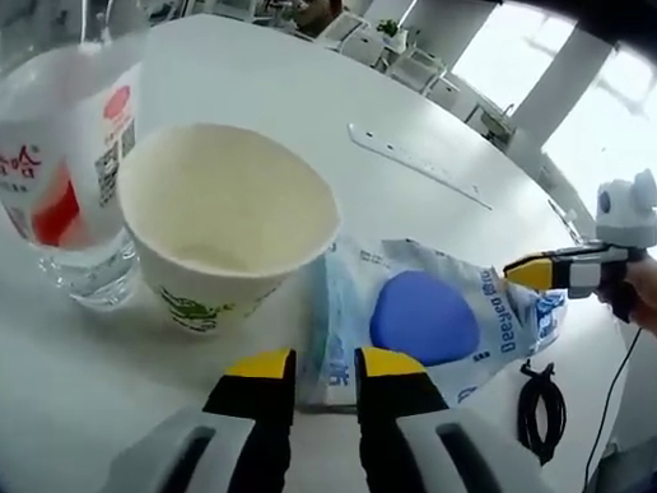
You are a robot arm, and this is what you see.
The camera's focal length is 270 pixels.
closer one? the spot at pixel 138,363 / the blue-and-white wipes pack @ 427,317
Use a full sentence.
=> Comparing the spot at pixel 138,363 with the blue-and-white wipes pack @ 427,317, the nearer to the camera is the spot at pixel 138,363.
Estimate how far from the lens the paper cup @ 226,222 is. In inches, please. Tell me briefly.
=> The paper cup @ 226,222 sits 4.7 in from the camera.
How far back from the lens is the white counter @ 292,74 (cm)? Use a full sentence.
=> The camera is separated from the white counter @ 292,74 by 38.5 cm.
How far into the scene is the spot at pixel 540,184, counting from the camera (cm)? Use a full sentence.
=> The spot at pixel 540,184 appears at a camera distance of 192.5 cm.
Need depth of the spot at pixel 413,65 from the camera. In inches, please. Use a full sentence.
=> From where the picture was taken, the spot at pixel 413,65 is about 86.2 in away.
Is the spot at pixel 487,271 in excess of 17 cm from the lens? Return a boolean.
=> True
